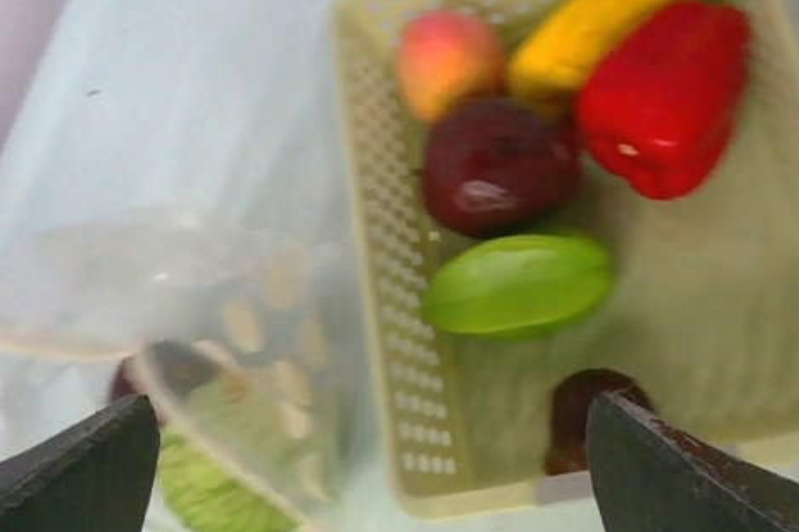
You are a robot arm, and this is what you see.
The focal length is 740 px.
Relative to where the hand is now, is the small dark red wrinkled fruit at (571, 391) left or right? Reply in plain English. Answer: Relative to the gripper, the small dark red wrinkled fruit at (571, 391) is on the right.
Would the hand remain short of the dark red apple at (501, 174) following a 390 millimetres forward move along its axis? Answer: No.
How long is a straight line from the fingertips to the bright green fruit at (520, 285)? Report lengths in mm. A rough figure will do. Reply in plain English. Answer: The bright green fruit at (520, 285) is located 231 millimetres from the end effector's fingertips.
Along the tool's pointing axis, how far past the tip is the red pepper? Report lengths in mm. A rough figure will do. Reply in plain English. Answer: The approach-axis offset between the TCP and the red pepper is 213 millimetres.
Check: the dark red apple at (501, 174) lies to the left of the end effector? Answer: No.
